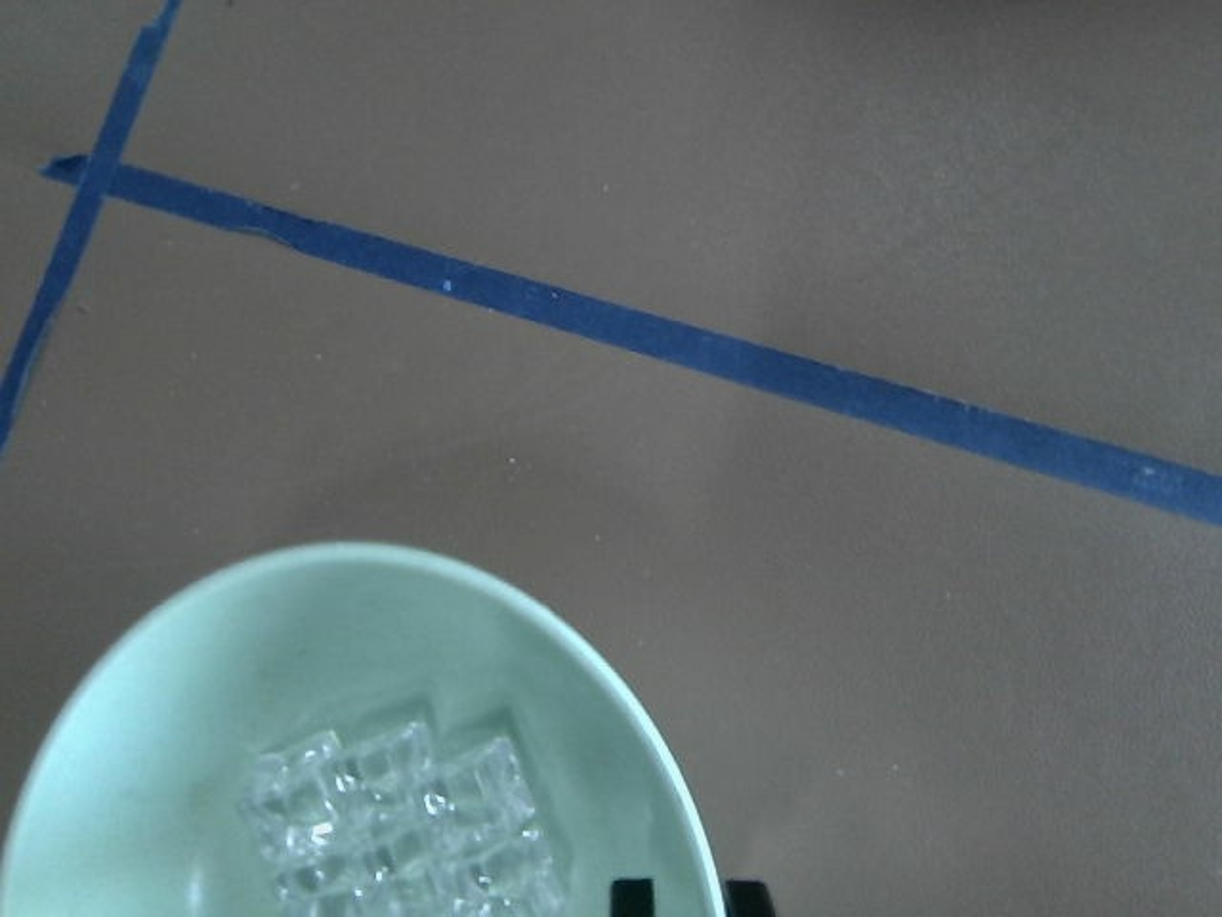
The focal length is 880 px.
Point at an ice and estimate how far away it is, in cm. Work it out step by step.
Pixel: (401, 810)
Opposite edges: (243, 813), (539, 813)
Size in pixels = 539 - 243 = 296 px
Real size: about 6.5 cm
Distance from the camera = focal length * real size / size in pixels = 880 * 6.5 / 296 = 19.3 cm
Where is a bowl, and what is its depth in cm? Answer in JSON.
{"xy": [212, 648], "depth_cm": 18.1}
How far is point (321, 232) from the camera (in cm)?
23.1
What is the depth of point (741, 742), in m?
0.194
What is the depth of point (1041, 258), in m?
0.195
